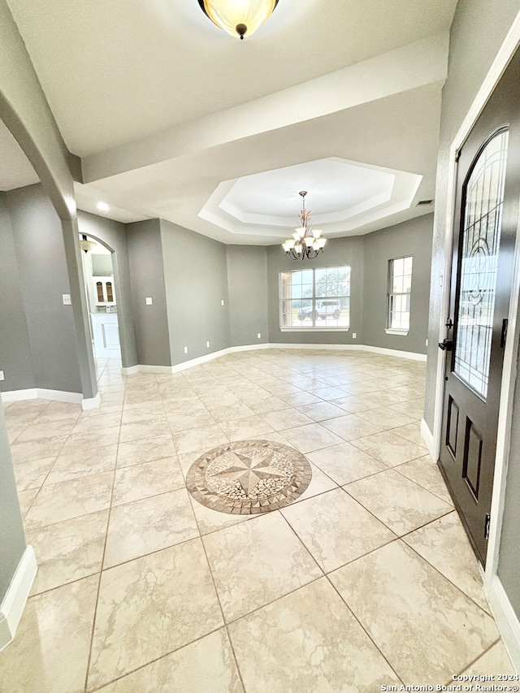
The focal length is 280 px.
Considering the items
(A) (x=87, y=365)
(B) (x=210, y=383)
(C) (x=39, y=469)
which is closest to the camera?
(C) (x=39, y=469)

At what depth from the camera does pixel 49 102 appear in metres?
2.27

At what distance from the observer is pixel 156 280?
490cm

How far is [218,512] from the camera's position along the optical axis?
166cm

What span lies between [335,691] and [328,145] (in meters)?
3.39

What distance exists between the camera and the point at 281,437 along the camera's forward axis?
2545mm

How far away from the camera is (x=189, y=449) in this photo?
2.38 metres

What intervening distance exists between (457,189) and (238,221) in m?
4.50

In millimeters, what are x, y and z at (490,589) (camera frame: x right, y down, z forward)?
(918, 968, 1106)

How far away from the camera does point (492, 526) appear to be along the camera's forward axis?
3.67ft

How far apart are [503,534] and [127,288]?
545cm

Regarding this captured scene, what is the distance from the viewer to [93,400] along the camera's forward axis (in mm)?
3402

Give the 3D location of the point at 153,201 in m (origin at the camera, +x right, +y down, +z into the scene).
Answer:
(-1.48, -2.02, 3.87)

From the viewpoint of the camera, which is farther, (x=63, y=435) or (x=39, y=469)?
(x=63, y=435)

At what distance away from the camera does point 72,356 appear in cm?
364

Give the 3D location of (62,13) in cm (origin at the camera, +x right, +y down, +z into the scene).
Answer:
(-116, -196, 163)

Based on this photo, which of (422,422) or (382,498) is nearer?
(382,498)

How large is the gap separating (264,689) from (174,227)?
5.50 metres

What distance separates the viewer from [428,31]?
1.81 m

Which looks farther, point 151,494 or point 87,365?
point 87,365

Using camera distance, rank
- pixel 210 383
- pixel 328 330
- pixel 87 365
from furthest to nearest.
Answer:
pixel 328 330 → pixel 210 383 → pixel 87 365

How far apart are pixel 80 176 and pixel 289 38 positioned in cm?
259

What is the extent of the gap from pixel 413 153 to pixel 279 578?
3.65 m
